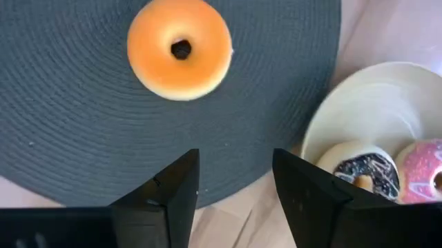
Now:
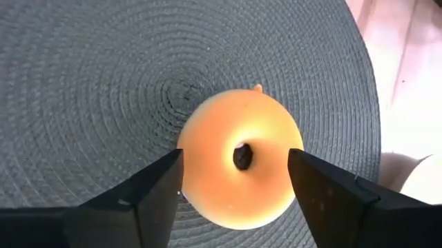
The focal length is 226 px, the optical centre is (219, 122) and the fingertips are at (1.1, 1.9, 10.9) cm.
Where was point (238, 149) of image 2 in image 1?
[177, 43]
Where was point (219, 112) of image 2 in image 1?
[153, 13]
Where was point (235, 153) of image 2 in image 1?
[174, 47]
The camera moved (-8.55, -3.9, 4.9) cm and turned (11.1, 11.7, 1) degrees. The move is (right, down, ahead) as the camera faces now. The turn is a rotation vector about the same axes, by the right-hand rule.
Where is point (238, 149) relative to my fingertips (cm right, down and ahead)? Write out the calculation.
In image 1: (177, 43)
Lens distortion: small
Corrected for the turn = (177, 43) rotated by (-11.1, -11.7, -1) degrees = (129, 88)
Shift in x = 129 − 238 = -109 px
Pixels from centre = 129 − 219 = -90 px
Depth = (focal length × move right − pixels from centre × move ahead) / shift = (226 × (-8.55) − (-90) × 4.9) / (-109) = (-1932.3 − (-441)) / (-109) = -1491.3 / (-109) = 13.7 cm
Right of the camera = (x − centre x) × depth / focal length = (238 − 219) × 13.7 / 226 = 1.2 cm
Down from the camera = (y − centre y) × depth / focal length = (149 − 122) × 13.7 / 226 = 1.6 cm
From the fingertips = (right, down, depth) − fingertips = (1.2, 1.6, 13.7) − (1.1, 1.9, 10.9) = (0.1, -0.3, 2.8) cm
Is that point where the fingertips would close? no
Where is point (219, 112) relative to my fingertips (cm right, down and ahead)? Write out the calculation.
In image 1: (153, 13)
Lens distortion: small
Corrected for the turn = (153, 13) rotated by (-11.1, -11.7, -1) degrees = (104, 58)
Shift in x = 104 − 219 = -115 px
Pixels from centre = 104 − 219 = -115 px
Depth = (focal length × move right − pixels from centre × move ahead) / shift = (226 × (-8.55) − (-115) × 4.9) / (-115) = (-1932.3 − (-563.5)) / (-115) = -1368.8 / (-115) = 11.9 cm
Right of the camera = (x − centre x) × depth / focal length = (219 − 219) × 11.9 / 226 = 0.0 cm
Down from the camera = (y − centre y) × depth / focal length = (112 − 122) × 11.9 / 226 = -0.5 cm
From the fingertips = (right, down, depth) − fingertips = (0.0, -0.5, 11.9) − (1.1, 1.9, 10.9) = (-1.1, -2.4, 1.0) cm
Is that point where the fingertips would close? no
